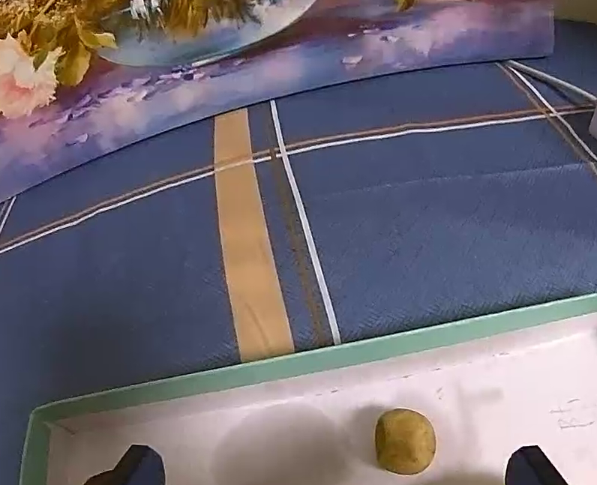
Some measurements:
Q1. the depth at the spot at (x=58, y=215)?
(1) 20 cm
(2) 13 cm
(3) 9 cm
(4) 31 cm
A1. (4)

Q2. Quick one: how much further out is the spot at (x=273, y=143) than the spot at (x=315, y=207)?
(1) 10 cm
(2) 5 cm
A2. (2)

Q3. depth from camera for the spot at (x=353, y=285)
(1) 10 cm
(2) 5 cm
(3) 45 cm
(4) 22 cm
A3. (4)

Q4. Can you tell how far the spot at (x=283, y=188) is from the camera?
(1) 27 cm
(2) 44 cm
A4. (1)

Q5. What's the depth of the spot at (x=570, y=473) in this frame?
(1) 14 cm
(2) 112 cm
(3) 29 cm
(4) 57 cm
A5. (1)

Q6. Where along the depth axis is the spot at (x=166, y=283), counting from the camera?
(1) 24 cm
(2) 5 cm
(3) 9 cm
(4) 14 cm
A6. (1)

